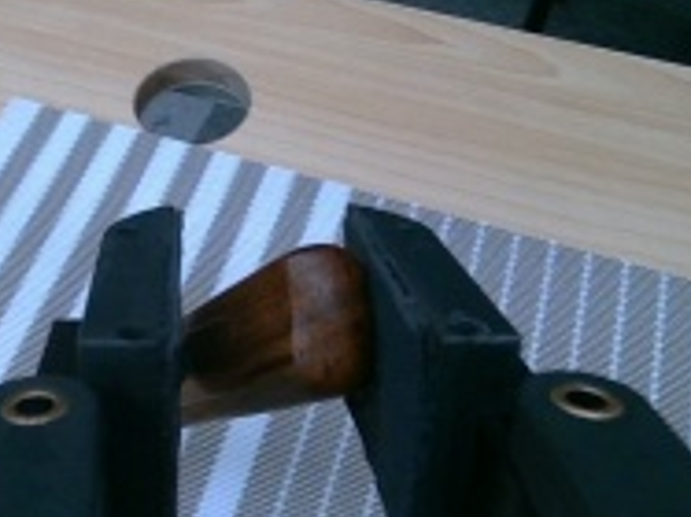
- What's the range from the camera to the spot at (112, 149)? Roughly is fine.
- I'd say 12 inches.
- Order the spot at (382, 38) and the spot at (363, 245) by distance to the camera: which is closest?
- The spot at (363, 245).
- how much further is the spot at (622, 223) than the spot at (315, 278) from the cam
Roughly is fine.
- 9 inches farther.
- Tell me the distance from the camera to the spot at (105, 404). Roughly is fine.
- I'd say 3 inches.
- camera to the spot at (644, 127) distance pls
Roughly is fine.
- About 14 inches.
- what is distance between the spot at (315, 278) and the spot at (382, 38)
Roughly is fine.
- Around 11 inches.
